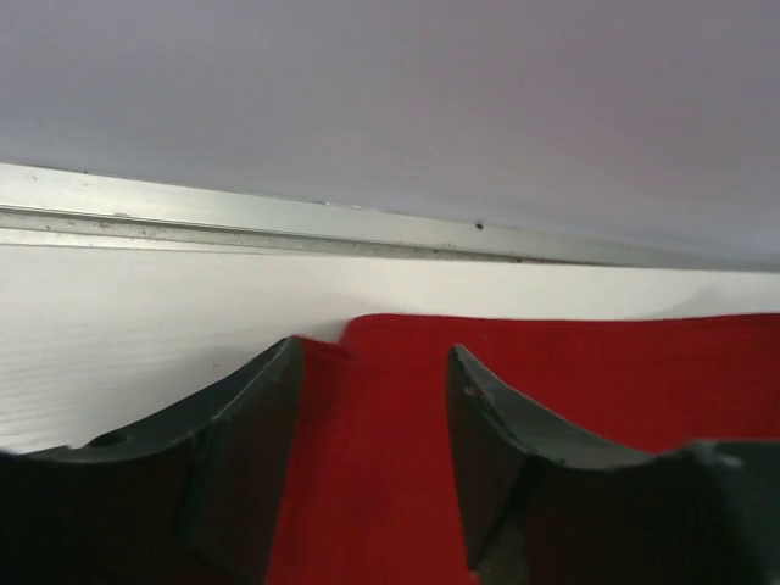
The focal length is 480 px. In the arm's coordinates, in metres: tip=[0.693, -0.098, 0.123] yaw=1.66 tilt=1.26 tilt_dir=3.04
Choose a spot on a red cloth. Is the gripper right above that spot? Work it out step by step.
Red cloth: pixel (369, 506)
Where the gripper would land: (276, 387)
Offset right in the picture: about 0.051 m
Offset up in the picture: about -0.054 m
Picture right, in the arm's axes = (cos(yaw), sin(yaw)) = (cos(1.66), sin(1.66)) = (-0.089, 0.996)
Picture up, in the arm's axes = (-sin(yaw), cos(yaw)) = (-0.996, -0.089)
Move = offset right * picture right + offset up * picture up = 0.051 * (-0.089, 0.996) + (-0.054) * (-0.996, -0.089) = (0.049, 0.056) m
Target = tip + move = (0.693, -0.098) + (0.049, 0.056) = (0.742, -0.042) m
Distance to move = sqrt(0.049^2 + 0.056^2) = 0.074 m
Lined up (within 0.02 m)? 0.074 >= 0.02, so no
